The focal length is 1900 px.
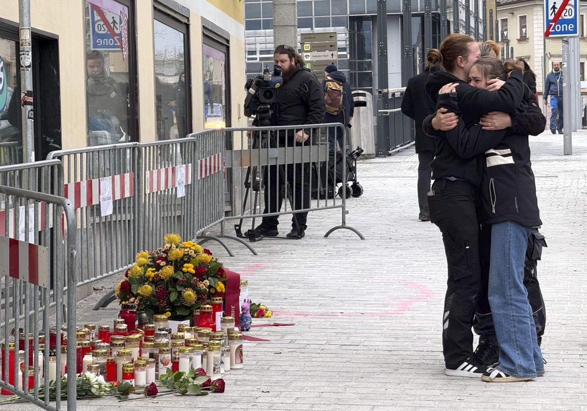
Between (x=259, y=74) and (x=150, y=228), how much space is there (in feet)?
21.2

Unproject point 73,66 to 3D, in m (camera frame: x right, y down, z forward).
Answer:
(-1.75, -1.11, 15.13)

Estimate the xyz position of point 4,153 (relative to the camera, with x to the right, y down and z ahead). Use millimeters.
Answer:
(-2024, -364, 13287)

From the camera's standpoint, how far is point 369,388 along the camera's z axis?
9.33 meters

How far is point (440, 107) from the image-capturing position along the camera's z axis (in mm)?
9333

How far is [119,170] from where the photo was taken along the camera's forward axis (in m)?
12.9

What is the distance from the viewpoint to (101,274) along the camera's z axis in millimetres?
12612

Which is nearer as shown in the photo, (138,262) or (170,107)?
(138,262)

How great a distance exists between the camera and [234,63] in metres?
29.2

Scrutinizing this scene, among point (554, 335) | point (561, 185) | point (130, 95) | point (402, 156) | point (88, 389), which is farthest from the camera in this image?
point (402, 156)

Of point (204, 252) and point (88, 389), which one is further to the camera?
point (204, 252)

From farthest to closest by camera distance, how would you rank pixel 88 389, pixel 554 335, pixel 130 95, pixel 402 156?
pixel 402 156 > pixel 130 95 > pixel 554 335 > pixel 88 389

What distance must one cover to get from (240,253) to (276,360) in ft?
25.2

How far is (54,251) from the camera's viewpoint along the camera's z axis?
7.97 meters

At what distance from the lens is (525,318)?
9347 mm

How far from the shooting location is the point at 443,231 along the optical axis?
9.49 metres

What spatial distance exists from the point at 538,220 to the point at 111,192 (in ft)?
13.6

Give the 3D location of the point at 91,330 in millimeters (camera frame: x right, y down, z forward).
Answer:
(-1107, 681, 10393)

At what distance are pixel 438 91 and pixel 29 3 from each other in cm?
280

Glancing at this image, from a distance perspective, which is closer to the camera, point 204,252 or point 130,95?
point 204,252

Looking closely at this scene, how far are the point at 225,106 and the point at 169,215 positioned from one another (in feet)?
44.1

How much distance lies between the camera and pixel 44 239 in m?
7.98

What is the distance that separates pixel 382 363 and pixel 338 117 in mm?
17085
